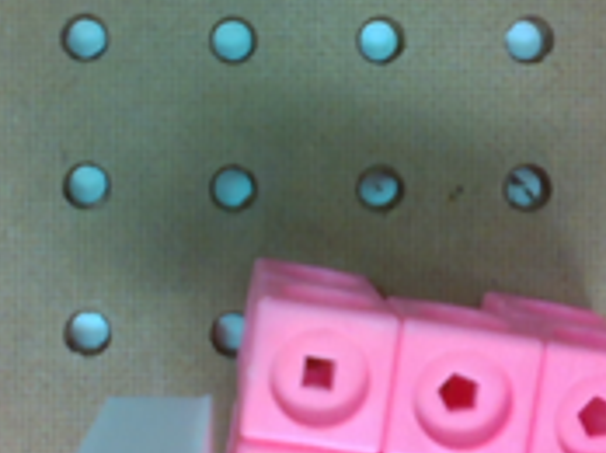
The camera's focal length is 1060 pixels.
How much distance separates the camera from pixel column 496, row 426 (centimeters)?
15.0 cm
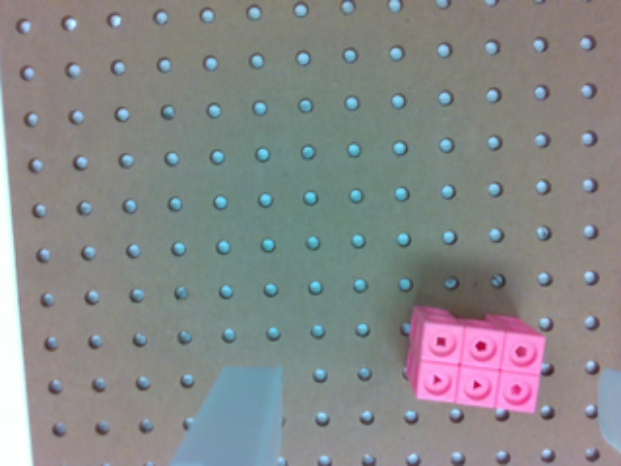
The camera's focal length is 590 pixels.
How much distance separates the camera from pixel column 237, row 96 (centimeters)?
32.7 cm
